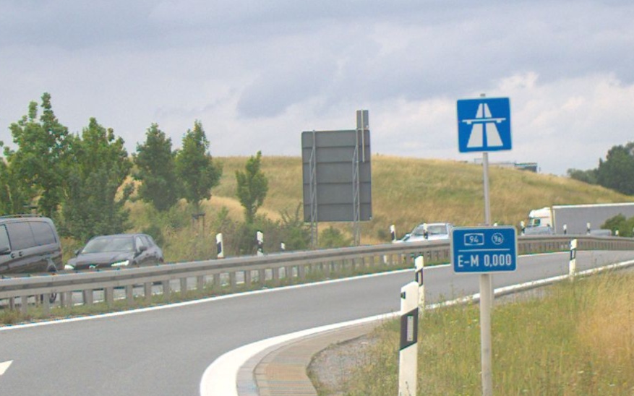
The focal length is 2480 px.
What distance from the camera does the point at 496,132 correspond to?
125 ft

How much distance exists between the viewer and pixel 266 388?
21622mm

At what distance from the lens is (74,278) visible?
42.5 metres

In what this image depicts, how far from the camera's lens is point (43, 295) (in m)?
41.2

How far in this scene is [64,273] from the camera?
4625 cm
